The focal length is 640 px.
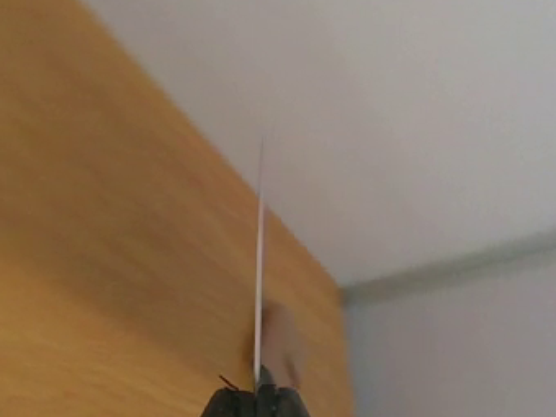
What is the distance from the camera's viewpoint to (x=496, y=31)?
0.632 meters

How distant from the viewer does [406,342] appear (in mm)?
976

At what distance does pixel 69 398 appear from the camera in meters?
0.402

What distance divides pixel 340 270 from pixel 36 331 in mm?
659

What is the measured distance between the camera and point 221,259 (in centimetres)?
66.9

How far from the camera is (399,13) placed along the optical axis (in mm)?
605

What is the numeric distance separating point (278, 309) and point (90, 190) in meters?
0.306

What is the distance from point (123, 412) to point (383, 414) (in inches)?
22.60

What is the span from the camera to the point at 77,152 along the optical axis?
1.598ft

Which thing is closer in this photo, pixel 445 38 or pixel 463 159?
pixel 445 38

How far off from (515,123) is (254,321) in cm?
37.6

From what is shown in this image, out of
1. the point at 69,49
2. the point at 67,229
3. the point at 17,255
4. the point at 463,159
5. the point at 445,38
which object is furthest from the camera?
the point at 463,159

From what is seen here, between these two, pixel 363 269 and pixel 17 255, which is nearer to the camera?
pixel 17 255

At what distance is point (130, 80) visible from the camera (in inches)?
23.43

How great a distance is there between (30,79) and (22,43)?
2.8 centimetres

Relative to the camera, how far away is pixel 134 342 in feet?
1.590

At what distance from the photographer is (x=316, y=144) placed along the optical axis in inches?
29.69

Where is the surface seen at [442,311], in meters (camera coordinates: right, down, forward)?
(0.246, 0.154, 0.975)

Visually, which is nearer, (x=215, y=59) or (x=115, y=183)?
(x=115, y=183)

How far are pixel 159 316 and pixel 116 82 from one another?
215 mm

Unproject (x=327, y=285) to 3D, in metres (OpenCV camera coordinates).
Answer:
(0.075, 0.116, 0.979)

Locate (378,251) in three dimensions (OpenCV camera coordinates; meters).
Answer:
(0.149, 0.063, 0.963)

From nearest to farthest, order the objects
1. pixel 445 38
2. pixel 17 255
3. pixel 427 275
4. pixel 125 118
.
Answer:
pixel 17 255 < pixel 125 118 < pixel 445 38 < pixel 427 275
